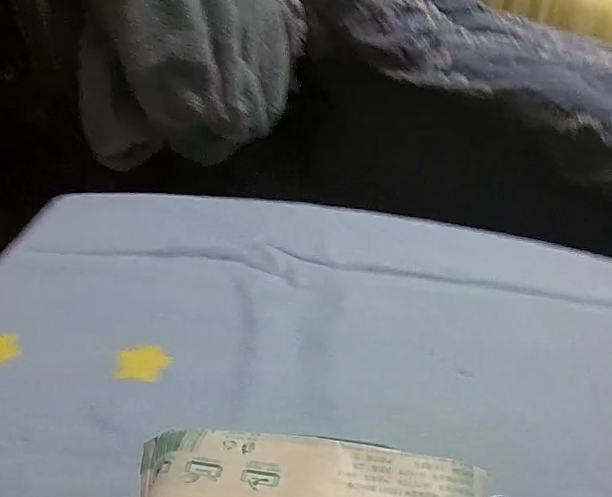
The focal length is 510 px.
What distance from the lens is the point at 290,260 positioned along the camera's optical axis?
276 mm

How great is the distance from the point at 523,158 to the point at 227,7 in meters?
0.395

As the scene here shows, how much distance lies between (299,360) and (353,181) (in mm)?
588

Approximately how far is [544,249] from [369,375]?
0.185 m

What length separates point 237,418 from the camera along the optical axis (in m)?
0.183

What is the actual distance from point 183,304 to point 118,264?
0.054 metres

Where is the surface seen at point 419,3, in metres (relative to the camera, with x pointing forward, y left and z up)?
(0.752, -0.181, 0.415)

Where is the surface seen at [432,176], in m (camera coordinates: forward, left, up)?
(0.678, -0.171, 0.104)

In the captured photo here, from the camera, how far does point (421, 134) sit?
667mm

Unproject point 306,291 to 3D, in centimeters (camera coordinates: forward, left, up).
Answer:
(25.3, 0.0, -2.1)

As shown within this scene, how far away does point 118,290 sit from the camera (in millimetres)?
247

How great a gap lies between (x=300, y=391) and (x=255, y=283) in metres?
0.075

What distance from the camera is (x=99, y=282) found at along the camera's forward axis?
251 millimetres

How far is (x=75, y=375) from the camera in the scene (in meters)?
0.195

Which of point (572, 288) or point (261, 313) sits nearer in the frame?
point (261, 313)

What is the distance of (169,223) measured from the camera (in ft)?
0.995

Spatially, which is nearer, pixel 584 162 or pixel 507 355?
pixel 507 355

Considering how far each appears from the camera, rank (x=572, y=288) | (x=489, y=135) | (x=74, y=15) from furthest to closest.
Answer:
(x=489, y=135), (x=74, y=15), (x=572, y=288)

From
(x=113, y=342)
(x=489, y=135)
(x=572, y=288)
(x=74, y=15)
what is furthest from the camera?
(x=489, y=135)

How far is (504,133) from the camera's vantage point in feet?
1.927

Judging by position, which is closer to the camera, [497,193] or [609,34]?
[497,193]

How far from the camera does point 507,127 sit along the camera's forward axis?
58.3 centimetres

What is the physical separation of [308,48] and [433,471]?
0.733 meters
